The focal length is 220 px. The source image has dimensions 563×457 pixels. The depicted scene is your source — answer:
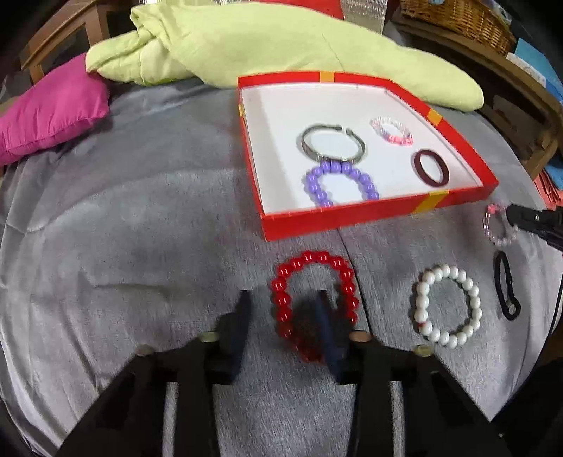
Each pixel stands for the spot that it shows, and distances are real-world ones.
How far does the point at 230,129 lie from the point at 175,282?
0.179 meters

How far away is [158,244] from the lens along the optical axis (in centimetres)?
14.6

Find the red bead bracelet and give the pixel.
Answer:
[312,266]

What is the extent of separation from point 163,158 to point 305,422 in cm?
26.1

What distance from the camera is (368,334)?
0.080 metres

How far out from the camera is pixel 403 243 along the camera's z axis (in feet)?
0.469

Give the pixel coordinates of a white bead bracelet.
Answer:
[447,306]

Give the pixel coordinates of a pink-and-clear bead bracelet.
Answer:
(497, 225)

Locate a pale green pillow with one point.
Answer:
(267,42)

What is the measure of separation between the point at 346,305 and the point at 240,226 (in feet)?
0.295

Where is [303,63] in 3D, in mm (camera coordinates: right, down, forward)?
(36, -291, 261)

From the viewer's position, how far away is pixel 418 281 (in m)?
0.128

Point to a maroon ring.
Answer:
[431, 168]

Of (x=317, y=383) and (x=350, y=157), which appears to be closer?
(x=317, y=383)

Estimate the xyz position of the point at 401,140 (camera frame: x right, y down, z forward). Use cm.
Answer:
(13.4, -11.3, 19.4)

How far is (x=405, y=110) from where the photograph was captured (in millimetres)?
251

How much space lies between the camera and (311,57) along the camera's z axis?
25.5 cm

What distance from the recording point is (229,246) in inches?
5.71

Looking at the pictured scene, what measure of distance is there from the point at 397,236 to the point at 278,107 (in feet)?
0.682

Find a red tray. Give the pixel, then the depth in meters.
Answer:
(369, 214), 0.143 meters

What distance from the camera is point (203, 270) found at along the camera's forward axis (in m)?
0.136

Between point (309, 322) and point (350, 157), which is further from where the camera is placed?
point (350, 157)
